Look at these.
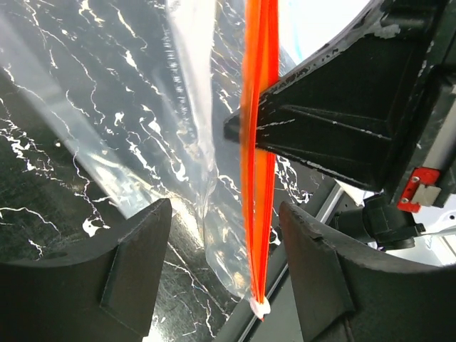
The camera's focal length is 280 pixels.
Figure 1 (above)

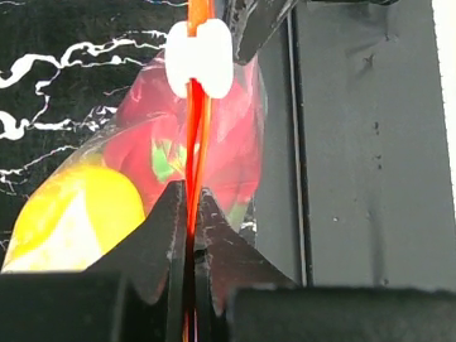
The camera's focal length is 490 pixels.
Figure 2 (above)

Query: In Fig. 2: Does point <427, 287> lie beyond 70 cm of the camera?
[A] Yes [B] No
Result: B
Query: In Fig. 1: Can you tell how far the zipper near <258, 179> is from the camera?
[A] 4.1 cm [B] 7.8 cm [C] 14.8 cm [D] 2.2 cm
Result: C
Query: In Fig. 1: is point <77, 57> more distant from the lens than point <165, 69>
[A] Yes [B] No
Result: B
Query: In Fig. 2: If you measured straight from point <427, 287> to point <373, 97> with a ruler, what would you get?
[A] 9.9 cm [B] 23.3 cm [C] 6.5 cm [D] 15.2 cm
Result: D
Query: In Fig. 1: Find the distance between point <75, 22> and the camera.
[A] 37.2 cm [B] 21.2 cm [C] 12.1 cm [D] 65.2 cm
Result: A
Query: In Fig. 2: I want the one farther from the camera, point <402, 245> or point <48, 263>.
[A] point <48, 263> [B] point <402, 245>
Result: B
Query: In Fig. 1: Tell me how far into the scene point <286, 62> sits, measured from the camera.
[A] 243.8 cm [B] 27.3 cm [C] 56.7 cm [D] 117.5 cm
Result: C
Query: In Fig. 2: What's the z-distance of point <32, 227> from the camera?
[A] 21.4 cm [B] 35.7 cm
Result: A
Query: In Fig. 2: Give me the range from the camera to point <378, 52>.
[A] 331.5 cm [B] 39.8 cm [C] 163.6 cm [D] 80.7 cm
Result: B
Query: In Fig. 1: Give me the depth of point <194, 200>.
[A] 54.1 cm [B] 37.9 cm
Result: B
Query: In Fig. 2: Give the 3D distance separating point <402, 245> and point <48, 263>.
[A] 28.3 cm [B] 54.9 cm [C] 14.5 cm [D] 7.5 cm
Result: A
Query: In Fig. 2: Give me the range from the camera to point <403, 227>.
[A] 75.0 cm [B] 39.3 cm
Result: B
